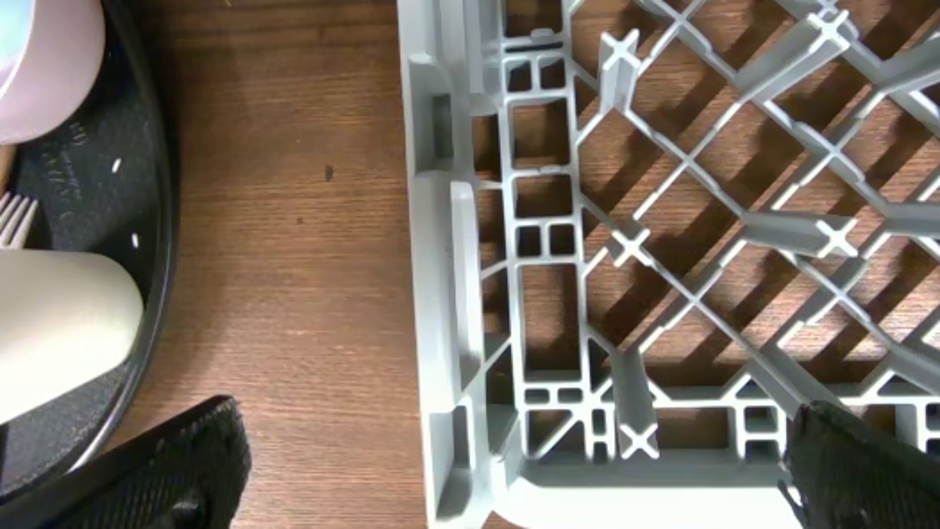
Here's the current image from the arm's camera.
Query: After spinning the image a half circle, would the round tray at x=97, y=172 lie left or right of centre?
Result: right
Query: Pushing the cup leftward: does that bring it nearer the image centre?
Result: no
Query: Scanning this image right to left, as in Arabic, would you reach the cup after or before the centre?
Result: after
